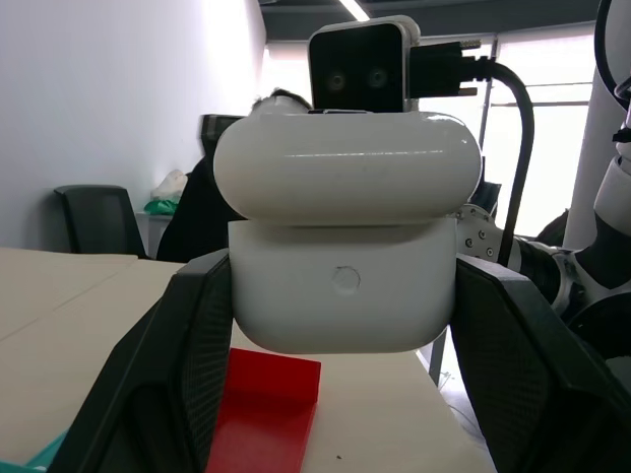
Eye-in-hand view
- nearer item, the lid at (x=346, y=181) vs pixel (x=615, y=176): the lid at (x=346, y=181)
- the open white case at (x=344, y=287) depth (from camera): 8.5 cm
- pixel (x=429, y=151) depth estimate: 7.4 cm
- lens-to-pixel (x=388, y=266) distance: 8.3 cm
